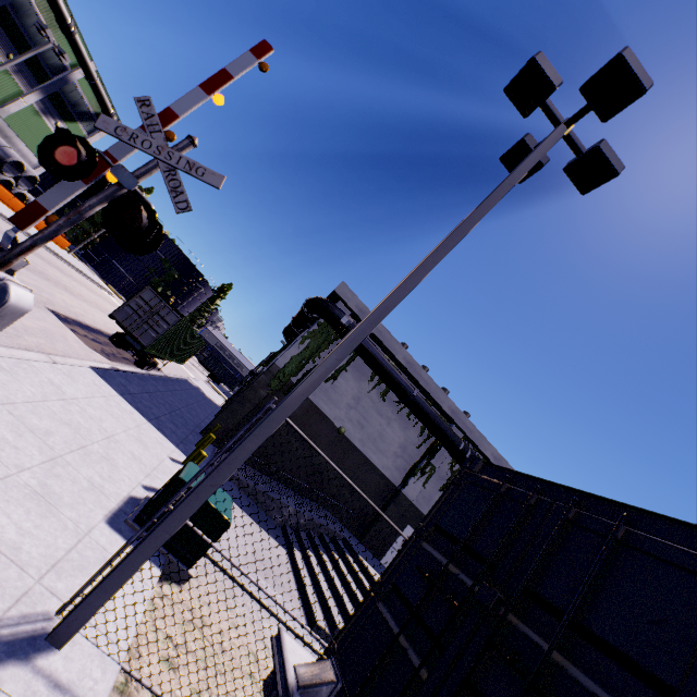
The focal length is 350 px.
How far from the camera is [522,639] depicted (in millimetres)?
2311

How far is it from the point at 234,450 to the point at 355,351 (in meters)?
15.0

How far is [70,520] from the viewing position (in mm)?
4844

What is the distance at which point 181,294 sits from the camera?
62.4 metres

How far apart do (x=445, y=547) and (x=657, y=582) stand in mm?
1741

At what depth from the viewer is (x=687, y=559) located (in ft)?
6.57

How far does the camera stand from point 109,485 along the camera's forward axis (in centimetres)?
641

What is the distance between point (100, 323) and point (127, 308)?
6613 millimetres

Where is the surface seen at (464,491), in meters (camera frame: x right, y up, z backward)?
(1.27, -1.57, -3.81)

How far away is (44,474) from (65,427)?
1981mm

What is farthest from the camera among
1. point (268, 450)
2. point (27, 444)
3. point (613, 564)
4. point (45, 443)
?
point (268, 450)

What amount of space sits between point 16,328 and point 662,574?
13.8m

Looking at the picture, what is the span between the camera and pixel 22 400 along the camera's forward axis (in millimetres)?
6383

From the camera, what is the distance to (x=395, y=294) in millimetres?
4727

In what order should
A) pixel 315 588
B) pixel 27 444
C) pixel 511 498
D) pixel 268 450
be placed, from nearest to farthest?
pixel 511 498 → pixel 27 444 → pixel 315 588 → pixel 268 450

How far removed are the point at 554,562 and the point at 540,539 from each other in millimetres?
209

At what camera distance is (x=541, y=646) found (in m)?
2.21

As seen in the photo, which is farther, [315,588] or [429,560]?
[315,588]

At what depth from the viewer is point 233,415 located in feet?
56.7

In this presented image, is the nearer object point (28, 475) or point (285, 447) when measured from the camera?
point (28, 475)

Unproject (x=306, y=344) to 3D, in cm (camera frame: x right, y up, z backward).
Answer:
(-226, 21, -1875)

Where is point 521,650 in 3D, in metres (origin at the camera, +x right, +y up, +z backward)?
(1.12, -1.96, -2.27)

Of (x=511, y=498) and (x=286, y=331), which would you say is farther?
(x=286, y=331)
